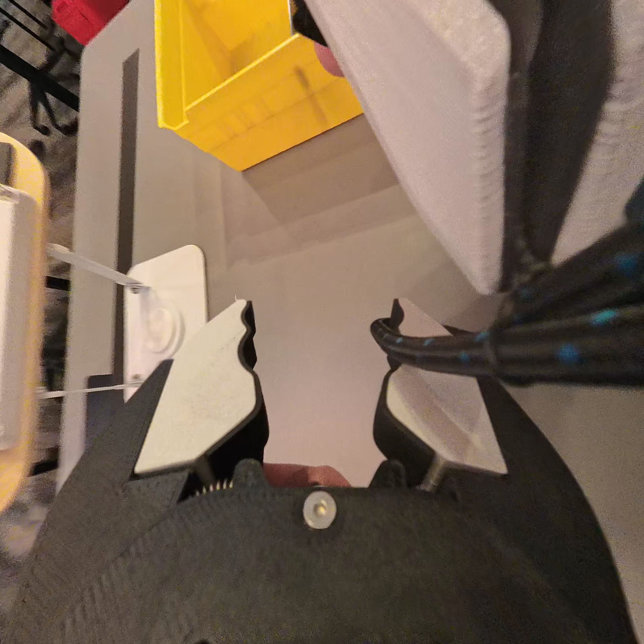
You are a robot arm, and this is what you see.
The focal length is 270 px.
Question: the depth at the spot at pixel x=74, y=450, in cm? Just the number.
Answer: 45.7

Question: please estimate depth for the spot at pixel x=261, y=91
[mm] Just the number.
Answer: 242

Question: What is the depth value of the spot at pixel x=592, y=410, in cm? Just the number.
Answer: 19.5

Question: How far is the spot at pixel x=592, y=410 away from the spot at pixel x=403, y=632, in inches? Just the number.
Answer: 9.6

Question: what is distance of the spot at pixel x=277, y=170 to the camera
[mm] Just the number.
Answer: 331

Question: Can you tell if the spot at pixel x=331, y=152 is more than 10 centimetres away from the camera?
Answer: yes

